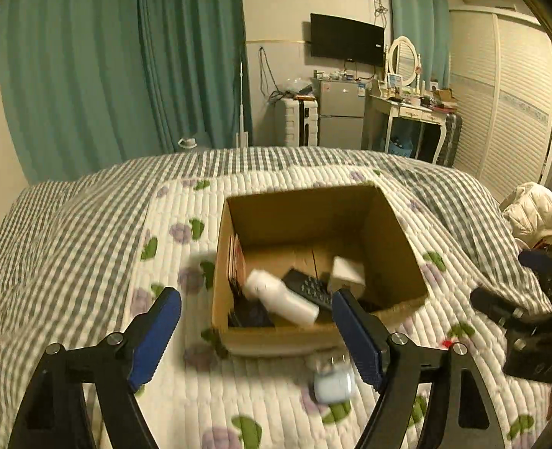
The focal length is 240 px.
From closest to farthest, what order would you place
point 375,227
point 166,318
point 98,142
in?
1. point 166,318
2. point 375,227
3. point 98,142

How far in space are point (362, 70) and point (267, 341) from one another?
2357 mm

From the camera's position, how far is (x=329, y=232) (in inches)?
14.64

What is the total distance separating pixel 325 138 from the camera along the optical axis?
1.806m

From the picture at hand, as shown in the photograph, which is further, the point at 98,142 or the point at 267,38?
the point at 267,38

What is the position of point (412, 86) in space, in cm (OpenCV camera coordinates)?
(140.4, -137.4, 176.8)

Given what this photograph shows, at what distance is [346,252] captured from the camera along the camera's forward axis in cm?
36.3

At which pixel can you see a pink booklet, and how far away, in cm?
[236, 265], 28.5 cm

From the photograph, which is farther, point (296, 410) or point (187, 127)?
point (187, 127)

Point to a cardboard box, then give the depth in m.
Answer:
[399, 235], 0.261 m

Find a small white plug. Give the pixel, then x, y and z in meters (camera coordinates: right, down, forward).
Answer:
(333,386), at (0.071, 0.185, 0.220)

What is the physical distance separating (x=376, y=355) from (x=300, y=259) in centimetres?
29.0

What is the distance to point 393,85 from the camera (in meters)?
1.709

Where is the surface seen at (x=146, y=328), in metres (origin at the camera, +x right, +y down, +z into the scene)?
(-0.048, 0.039, 0.073)

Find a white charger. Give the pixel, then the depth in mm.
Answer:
[347,271], 300 mm

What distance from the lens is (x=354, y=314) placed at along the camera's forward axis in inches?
3.64

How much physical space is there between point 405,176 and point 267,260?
393 millimetres

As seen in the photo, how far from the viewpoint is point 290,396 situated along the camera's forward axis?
216mm

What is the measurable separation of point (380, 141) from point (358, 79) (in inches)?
24.53

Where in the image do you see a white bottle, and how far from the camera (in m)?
(280, 298), 0.272 m

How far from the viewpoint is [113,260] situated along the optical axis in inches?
10.87

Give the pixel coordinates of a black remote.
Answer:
(309,286)

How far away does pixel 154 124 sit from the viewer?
184.8 cm
